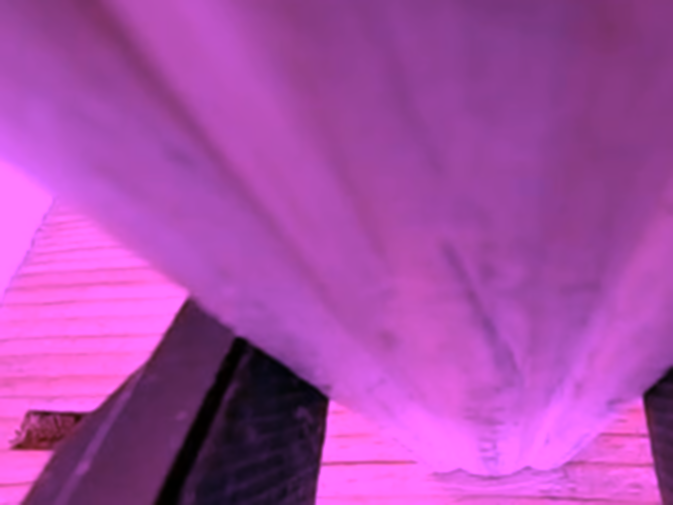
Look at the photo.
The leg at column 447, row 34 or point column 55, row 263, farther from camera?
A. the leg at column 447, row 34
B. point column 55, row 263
B
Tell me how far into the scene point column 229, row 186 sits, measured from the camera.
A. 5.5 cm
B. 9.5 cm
A
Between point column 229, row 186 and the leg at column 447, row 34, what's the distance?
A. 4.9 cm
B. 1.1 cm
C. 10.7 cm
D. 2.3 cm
D
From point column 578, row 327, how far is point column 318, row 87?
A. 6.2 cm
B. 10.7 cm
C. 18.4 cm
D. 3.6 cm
D
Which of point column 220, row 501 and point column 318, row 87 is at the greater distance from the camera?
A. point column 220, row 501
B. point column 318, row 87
A
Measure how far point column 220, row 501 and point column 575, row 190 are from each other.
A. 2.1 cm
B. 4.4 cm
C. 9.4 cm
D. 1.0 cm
B
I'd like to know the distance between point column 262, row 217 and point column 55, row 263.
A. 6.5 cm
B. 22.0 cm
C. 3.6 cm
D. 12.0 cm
B
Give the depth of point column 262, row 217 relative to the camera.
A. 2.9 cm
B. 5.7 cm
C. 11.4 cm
B
